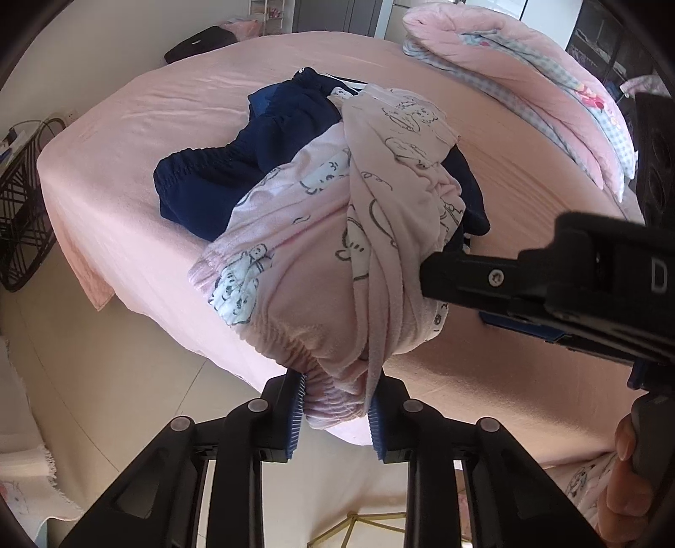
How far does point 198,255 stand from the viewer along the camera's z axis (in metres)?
0.14

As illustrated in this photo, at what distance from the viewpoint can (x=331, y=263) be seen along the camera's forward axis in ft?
0.30

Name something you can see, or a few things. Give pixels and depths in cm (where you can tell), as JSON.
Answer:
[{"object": "dark blue clothes", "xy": [220, 185], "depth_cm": 12.8}, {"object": "pink pajama pants", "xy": [329, 252], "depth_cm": 9.2}, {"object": "bed", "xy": [126, 127]}]

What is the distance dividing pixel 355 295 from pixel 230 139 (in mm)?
190

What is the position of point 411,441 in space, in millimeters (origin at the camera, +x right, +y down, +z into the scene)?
(23, 45, 65)

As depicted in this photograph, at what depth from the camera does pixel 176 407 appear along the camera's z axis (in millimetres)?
462

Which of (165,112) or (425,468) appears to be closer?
(425,468)

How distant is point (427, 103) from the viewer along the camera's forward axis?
227 millimetres

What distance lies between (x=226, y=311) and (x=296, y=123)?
141mm

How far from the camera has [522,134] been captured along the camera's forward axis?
397mm

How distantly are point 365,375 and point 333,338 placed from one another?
0.80 inches

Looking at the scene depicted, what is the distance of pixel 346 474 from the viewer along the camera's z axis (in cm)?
45.5

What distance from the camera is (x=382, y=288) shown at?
89 millimetres

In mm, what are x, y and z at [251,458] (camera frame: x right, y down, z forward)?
(-21, 44, 54)

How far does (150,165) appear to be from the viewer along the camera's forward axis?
0.521 ft

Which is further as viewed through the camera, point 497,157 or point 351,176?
point 497,157

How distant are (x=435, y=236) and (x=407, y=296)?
0.097ft

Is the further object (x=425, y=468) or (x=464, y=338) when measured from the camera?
(x=464, y=338)
